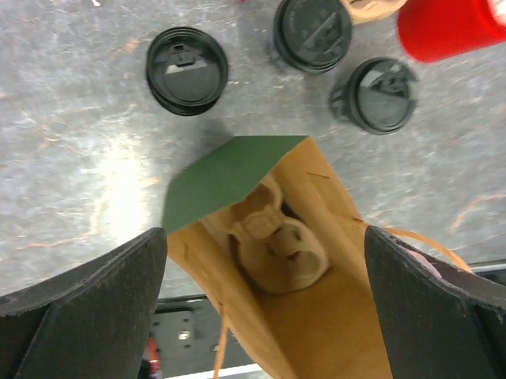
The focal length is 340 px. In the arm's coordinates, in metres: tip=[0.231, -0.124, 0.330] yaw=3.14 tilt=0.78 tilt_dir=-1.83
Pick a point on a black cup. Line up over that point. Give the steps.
Black cup: pixel (187, 63)
Going straight down, the gripper lands at: (207, 173)
Offset right in the picture ≈ -0.022 m
Offset up in the picture ≈ 0.132 m
Picture right, in the arm's axes = (cos(yaw), sin(yaw)) = (cos(3.14), sin(3.14)) = (-1.000, 0.002)
Picture up, in the arm's axes = (-sin(yaw), cos(yaw)) = (-0.002, -1.000)
Move = offset right × picture right + offset up × picture up = -0.022 × (-1.000, 0.002) + 0.132 × (-0.002, -1.000) = (0.022, -0.132) m
Target = tip + move = (0.231, -0.124) + (0.022, -0.132) = (0.253, -0.256) m
Length of the move = √(0.022² + (-0.132)²) = 0.134 m
Lined up already (within 0.02 m)? 0.134 ≥ 0.02, so no
